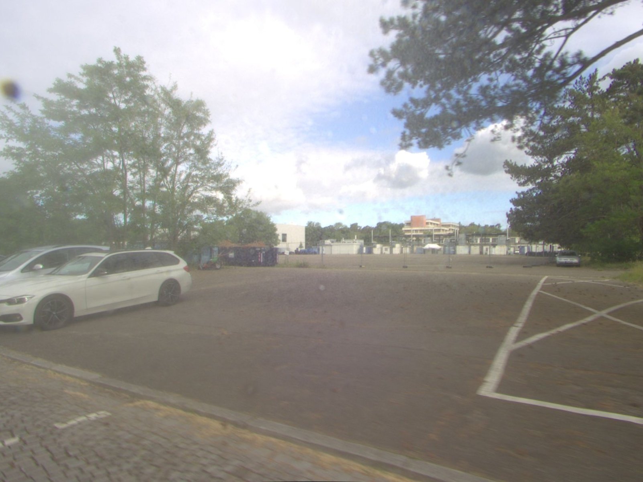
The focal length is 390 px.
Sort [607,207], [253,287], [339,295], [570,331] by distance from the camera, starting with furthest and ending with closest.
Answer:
[607,207], [253,287], [339,295], [570,331]

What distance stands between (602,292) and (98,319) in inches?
538

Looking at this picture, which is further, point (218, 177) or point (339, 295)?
point (218, 177)

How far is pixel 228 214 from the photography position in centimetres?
2259

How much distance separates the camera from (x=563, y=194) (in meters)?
35.7

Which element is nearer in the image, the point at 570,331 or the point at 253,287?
the point at 570,331

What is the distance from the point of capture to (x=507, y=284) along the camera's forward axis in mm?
13587

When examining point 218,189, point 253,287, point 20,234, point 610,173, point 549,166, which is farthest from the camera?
point 549,166

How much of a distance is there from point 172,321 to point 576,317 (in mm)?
8123

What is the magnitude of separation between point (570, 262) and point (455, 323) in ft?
108

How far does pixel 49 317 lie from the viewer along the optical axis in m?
7.49

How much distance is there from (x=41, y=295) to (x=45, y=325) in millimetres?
548

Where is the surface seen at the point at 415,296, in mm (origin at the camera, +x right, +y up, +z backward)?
(2536, -1457, -10790)

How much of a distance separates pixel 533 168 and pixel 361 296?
39.0 m

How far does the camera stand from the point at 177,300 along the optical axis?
10.1 meters

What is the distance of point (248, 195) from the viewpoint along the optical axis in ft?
77.5

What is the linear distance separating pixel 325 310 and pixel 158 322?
359 cm

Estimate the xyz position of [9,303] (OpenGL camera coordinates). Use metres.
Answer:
(-5.81, -1.12, -7.14)

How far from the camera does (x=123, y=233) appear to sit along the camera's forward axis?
73.2 feet

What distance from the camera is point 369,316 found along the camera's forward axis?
8287 mm

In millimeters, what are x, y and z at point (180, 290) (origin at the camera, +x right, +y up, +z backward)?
(-3742, -1253, -10279)

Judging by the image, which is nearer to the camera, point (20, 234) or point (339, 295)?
point (339, 295)

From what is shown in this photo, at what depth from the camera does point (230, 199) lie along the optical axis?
20.7m
